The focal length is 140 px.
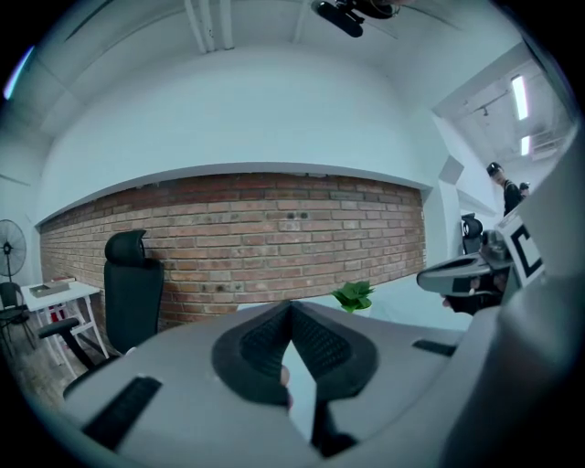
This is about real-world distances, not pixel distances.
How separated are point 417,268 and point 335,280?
75.5 centimetres

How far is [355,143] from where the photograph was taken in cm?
64.6

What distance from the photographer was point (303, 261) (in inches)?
27.66

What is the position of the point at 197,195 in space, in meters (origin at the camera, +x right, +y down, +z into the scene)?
(-0.495, -0.202, 0.625)

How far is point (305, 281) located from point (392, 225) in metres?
0.699

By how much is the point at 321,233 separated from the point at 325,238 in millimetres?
36

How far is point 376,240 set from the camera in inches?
31.15

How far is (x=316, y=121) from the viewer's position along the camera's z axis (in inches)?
24.13

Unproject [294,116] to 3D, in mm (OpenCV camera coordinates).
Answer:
(11, -614, 593)

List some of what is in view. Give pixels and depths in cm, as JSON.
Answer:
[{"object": "plant", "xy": [353, 295], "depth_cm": 37.9}]

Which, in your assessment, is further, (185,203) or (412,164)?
(412,164)

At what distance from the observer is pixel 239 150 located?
0.539m

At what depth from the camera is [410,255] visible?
84.6 centimetres

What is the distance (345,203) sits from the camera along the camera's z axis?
0.769 meters

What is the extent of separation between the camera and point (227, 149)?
530mm

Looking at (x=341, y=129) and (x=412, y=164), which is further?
(x=412, y=164)

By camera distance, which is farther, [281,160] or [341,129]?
[341,129]

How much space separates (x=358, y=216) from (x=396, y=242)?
36.2cm
